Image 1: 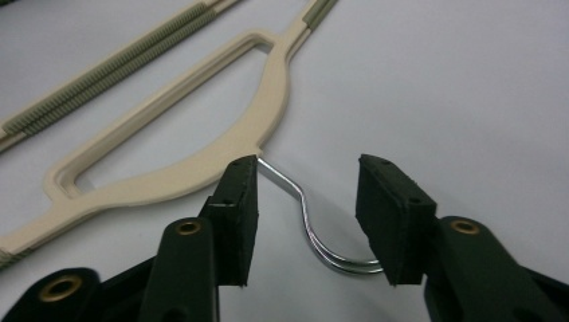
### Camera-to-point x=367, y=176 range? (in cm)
Its depth is about 9.0 centimetres.

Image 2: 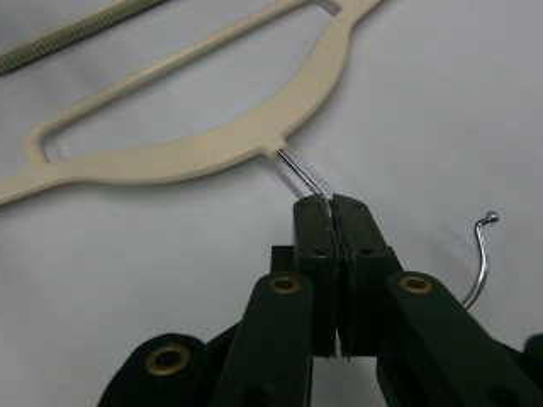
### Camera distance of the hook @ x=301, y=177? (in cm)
Close to 13.4 centimetres.

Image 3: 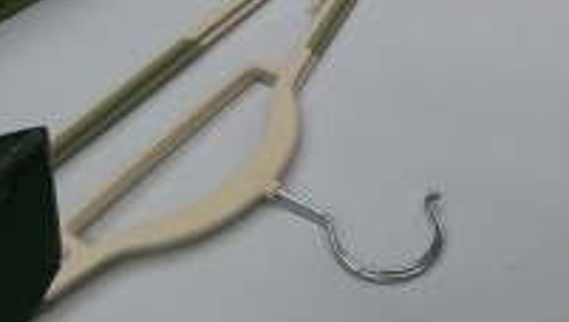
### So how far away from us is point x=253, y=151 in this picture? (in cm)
About 31.3 centimetres from the camera.

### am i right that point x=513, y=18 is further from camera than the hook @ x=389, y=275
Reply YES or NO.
YES.

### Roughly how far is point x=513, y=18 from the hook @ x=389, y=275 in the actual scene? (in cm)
The distance is about 20.0 centimetres.

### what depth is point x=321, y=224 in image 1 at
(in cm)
Estimated at 12.8 centimetres.

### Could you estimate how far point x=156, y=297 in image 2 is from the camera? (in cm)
That's 12.1 centimetres.

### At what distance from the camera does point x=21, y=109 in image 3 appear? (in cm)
Approximately 37.8 centimetres.

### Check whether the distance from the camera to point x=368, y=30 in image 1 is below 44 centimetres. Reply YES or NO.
YES.

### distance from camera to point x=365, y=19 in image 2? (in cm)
I'd say 17.4 centimetres.

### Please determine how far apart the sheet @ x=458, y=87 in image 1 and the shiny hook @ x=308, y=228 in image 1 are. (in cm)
That's roughly 11.9 centimetres.

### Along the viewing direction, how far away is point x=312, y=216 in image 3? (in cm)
About 28.0 centimetres from the camera.

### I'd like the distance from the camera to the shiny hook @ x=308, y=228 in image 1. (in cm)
That's 12.6 centimetres.

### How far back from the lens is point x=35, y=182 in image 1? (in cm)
15.4 centimetres from the camera.

